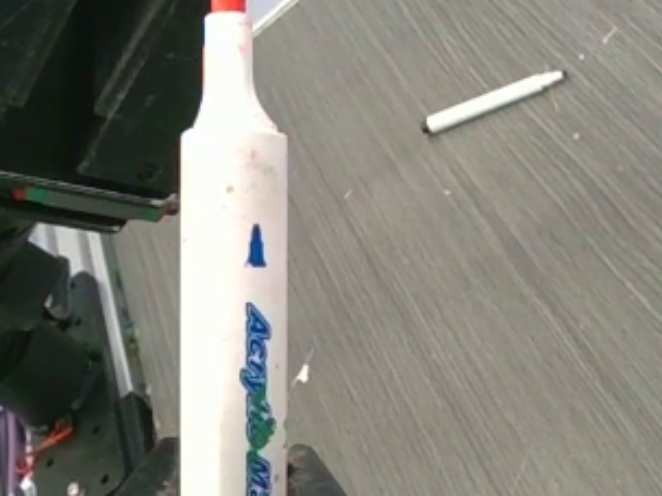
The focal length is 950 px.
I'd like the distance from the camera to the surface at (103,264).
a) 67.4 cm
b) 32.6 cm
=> a
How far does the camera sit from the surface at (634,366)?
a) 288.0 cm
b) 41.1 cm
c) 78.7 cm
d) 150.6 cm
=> b
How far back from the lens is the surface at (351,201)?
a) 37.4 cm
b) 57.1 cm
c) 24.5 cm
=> b
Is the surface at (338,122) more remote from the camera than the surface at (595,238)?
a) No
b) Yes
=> b
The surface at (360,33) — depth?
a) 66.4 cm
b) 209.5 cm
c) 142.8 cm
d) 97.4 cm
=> a
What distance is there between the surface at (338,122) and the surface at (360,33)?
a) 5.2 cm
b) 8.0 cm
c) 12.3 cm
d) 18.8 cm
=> b
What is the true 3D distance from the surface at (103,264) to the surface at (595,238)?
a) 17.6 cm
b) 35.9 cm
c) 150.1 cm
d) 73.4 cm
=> b
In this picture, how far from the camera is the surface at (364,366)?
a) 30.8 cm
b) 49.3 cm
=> b
